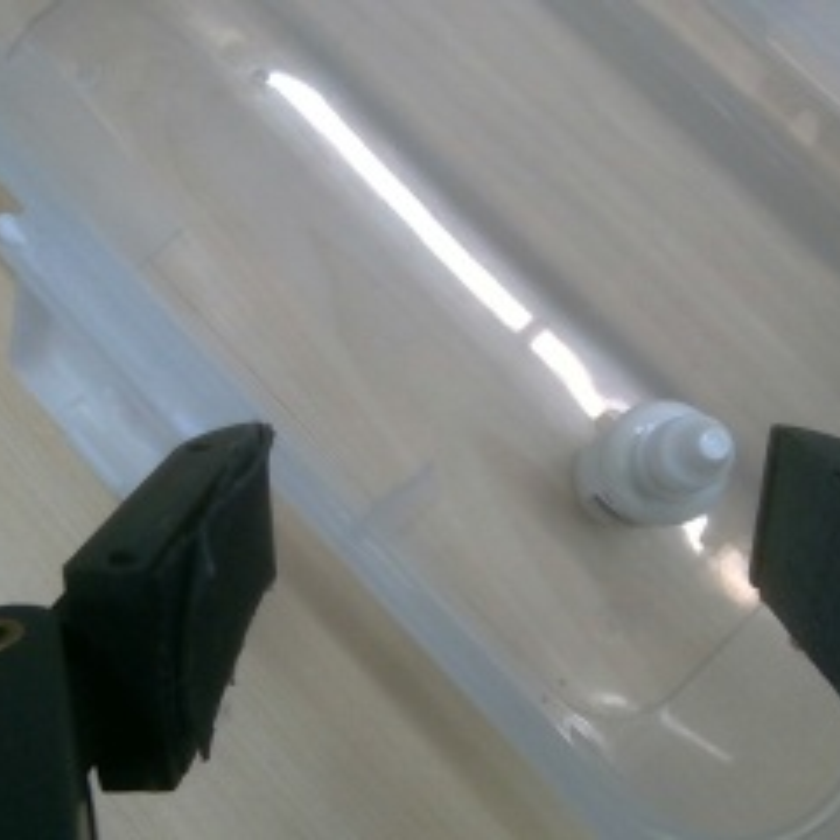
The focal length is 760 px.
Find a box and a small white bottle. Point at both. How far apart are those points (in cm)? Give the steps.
Box: at (414, 229), depth ≈ 24.8 cm
Small white bottle: at (652, 467), depth ≈ 16.9 cm
Gap across the image ≈ 9.2 cm
Depth gap = 24.8 - 16.9 = 7.9 cm
Total distance = sqrt(gap across the image^2 + depth gap^2) = sqrt(9.2^2 + 7.9^2) = 12.1 cm
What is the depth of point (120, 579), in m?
0.066
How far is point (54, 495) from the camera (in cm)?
23.6
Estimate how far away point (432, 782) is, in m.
0.223
